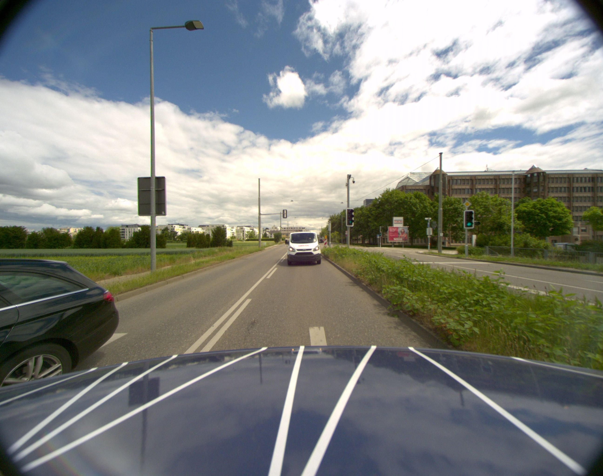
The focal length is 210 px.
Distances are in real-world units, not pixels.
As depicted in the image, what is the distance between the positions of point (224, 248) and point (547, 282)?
121ft

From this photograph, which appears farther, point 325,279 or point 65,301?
point 325,279

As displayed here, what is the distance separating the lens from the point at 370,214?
5529 centimetres

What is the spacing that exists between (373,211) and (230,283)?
50.6 m

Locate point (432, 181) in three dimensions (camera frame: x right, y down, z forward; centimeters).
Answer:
(4097, -1848, 6701)

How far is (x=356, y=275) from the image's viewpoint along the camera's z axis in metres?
6.92

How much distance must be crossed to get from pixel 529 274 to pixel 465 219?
310 inches

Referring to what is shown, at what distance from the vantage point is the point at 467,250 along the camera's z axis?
22666mm

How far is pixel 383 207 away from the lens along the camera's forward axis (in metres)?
51.5

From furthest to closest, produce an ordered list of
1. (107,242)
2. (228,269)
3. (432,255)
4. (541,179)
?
(541,179), (107,242), (432,255), (228,269)

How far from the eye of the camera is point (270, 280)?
28.1ft

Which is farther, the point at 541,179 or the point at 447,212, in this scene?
the point at 541,179

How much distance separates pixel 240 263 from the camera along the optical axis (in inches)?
569

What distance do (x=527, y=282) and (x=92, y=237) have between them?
6646 cm

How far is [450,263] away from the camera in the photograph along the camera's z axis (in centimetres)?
1325

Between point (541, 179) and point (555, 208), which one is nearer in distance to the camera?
point (555, 208)

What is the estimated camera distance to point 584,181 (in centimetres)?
6601

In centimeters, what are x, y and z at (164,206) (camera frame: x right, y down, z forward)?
(-564, -137, 866)

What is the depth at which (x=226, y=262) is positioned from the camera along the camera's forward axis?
1385 centimetres

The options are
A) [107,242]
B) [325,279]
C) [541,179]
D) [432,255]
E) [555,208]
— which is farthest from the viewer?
[541,179]

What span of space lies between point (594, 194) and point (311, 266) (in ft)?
346

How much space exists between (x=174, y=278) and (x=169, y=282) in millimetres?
449

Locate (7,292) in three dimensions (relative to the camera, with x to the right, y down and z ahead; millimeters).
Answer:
(-2700, 476, 1938)
